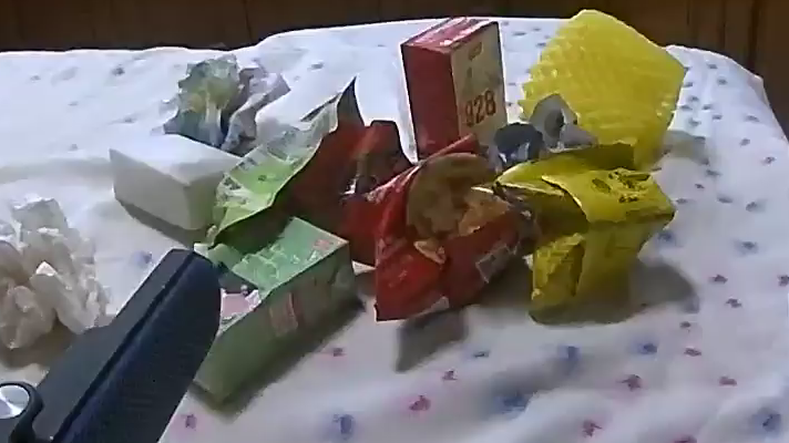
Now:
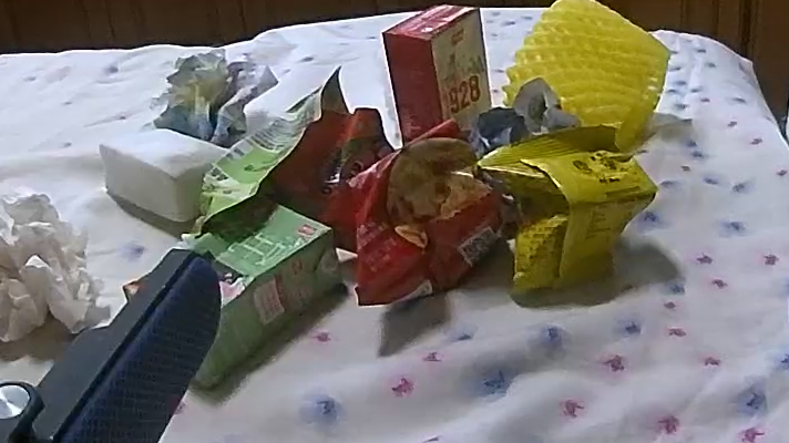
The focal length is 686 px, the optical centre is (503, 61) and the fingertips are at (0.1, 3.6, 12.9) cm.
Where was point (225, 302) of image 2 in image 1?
[236, 312]
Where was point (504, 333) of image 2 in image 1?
[522, 352]
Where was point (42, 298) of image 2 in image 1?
[51, 306]
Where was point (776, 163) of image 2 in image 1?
out of view
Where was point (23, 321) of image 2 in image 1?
[31, 329]
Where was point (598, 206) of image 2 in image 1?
[617, 225]
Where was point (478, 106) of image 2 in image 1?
[494, 121]
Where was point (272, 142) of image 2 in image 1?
[285, 152]
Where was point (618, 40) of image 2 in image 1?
[634, 56]
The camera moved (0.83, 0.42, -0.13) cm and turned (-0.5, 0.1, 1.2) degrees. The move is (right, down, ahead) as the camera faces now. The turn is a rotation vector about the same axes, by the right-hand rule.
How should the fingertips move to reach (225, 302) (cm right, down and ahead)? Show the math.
In image 1: (236, 312)
Lens distortion: too large to triangulate
Depth by eye ~ 22.9 cm
Right of the camera ~ -10.4 cm
Down from the camera ~ 9.0 cm
From the fingertips = (right, down, depth) - fingertips = (-10.4, 9.0, 22.9) - (0.1, 3.6, 12.9) = (-10.5, 5.4, 10.0) cm
Is that point where the fingertips would close? no
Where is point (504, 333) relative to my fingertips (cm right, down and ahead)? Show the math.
In image 1: (522, 352)
Lens distortion: large, but it has little effect on this depth
Without the rotation = (522, 352) rotated by (0.5, -0.1, -1.2) degrees = (527, 345)
Disparity in x = 527 - 504 = 23 px
Pixels from centre = 527 - 503 = 24 px
Depth = (focal length * move right - pixels from centre * move ahead) / disparity = (686 * 0.83 - 24 * (-0.13)) / 23 = (569.38 - (-3.12)) / 23 = 572.5 / 23 = 24.9 cm
Right of the camera ~ 0.1 cm
Down from the camera ~ 10.5 cm
From the fingertips = (right, down, depth) - fingertips = (0.1, 10.5, 24.9) - (0.1, 3.6, 12.9) = (0.0, 6.9, 12.0) cm
Is that point where the fingertips would close? no
